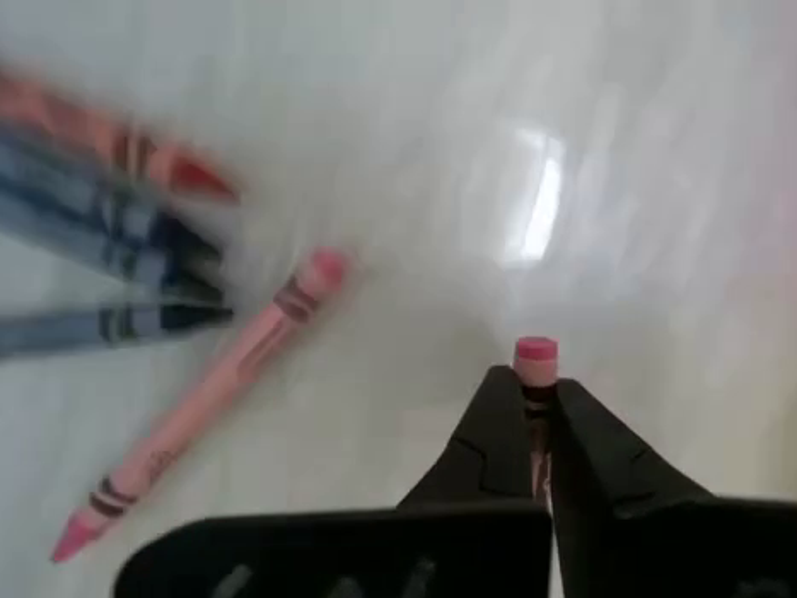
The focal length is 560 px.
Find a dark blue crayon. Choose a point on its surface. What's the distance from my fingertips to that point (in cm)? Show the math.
Where the fingertips would meet: at (533, 404), depth ≈ 10.9 cm
Dark blue crayon: at (120, 207), depth ≈ 11.0 cm
Forward = object depth − fingertip depth = 11.0 − 10.9 = 0.1 cm
Right of the fingertips ≈ -8.2 cm
Down from the fingertips ≈ -3.9 cm
Total distance = √(forward² + right² + down²) = √(0.1² + (-8.2)² + (-3.9)²) = 9.1 cm
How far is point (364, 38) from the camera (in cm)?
12.1
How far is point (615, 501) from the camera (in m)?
0.06
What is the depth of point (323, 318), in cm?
12.9
